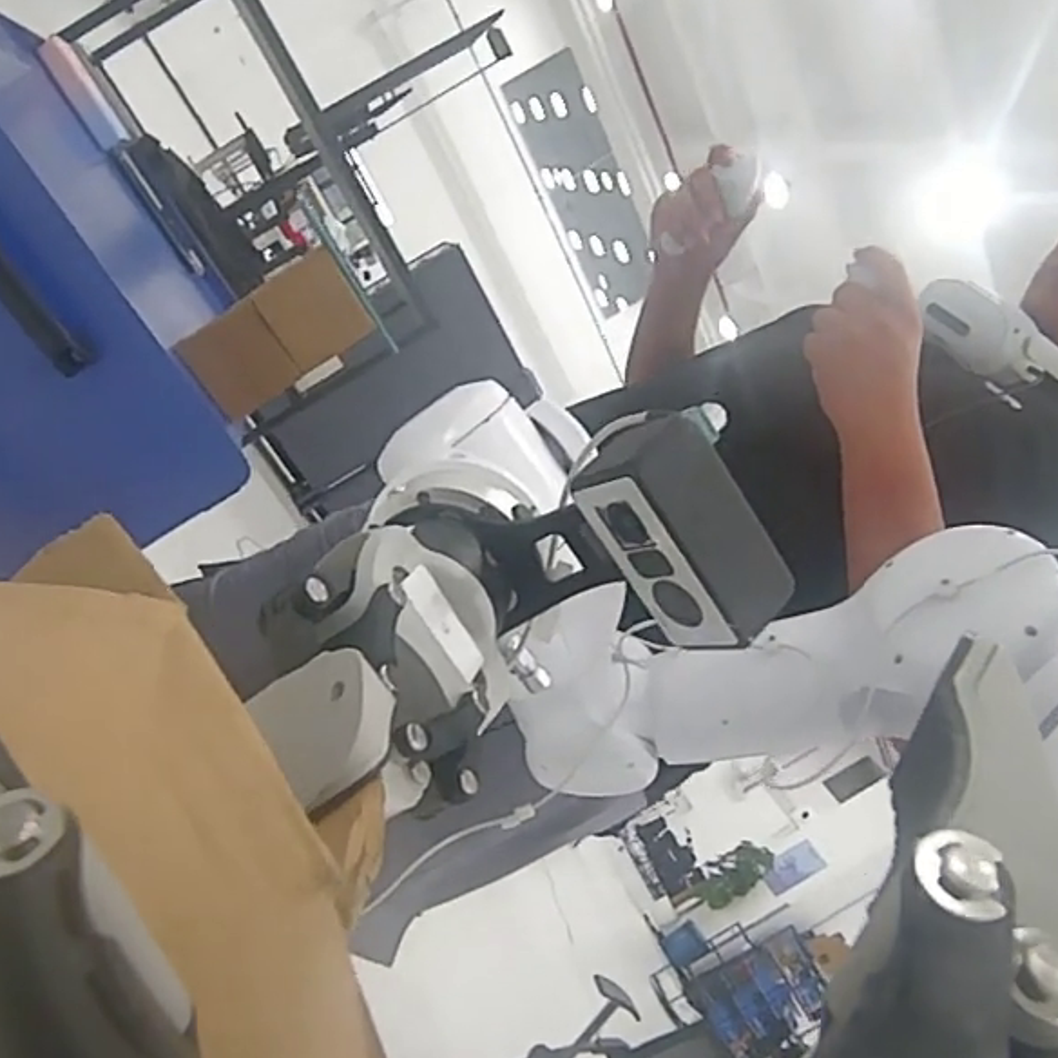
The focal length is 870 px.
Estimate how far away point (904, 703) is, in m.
0.514
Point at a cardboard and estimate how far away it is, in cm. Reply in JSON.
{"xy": [307, 316], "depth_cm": 78.2}
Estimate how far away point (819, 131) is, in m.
6.068
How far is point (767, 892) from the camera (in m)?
5.186
